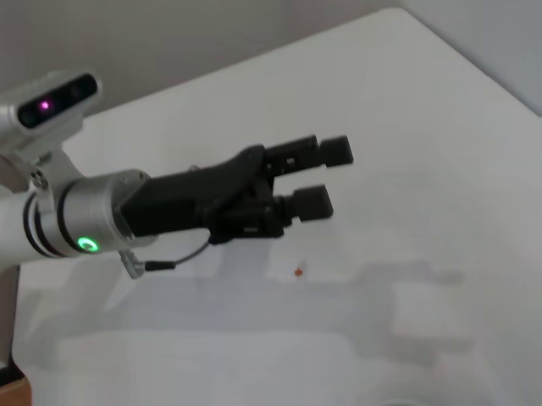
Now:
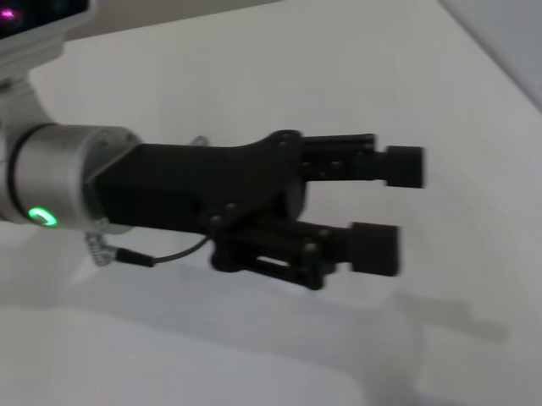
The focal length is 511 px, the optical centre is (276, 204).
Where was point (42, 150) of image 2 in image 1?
[80, 196]
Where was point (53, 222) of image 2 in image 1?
[96, 247]
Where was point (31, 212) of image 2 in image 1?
[79, 242]
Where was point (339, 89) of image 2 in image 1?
[313, 110]
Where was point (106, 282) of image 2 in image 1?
[146, 306]
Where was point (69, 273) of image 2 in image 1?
[115, 305]
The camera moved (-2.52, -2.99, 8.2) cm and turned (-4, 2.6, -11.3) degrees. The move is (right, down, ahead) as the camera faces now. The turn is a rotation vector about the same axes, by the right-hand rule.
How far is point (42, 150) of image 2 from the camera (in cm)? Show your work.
Match in image 1: (80, 196)
Lens distortion: small
Corrected for the turn = (80, 196) rotated by (4, -2.6, 11.3) degrees = (61, 118)
Parallax in y = 118 - 150 = -32 px
Pixels from centre = 118 - 204 = -86 px
Depth = (focal length * move down - pixels from centre * move ahead) / parallax = (511 * (-2.99) - (-86) * 8.2) / (-32) = (-1527.89 - (-705.2)) / (-32) = -822.69 / (-32) = 25.7 cm
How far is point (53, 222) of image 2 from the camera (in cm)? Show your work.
Match in image 1: (96, 247)
Lens distortion: small
Corrected for the turn = (96, 247) rotated by (4, -2.6, 11.3) degrees = (68, 173)
Parallax in y = 173 - 222 = -49 px
Pixels from centre = 173 - 204 = -31 px
Depth = (focal length * move down - pixels from centre * move ahead) / parallax = (511 * (-2.99) - (-31) * 8.2) / (-49) = (-1527.89 - (-254.2)) / (-49) = -1273.69 / (-49) = 26.0 cm
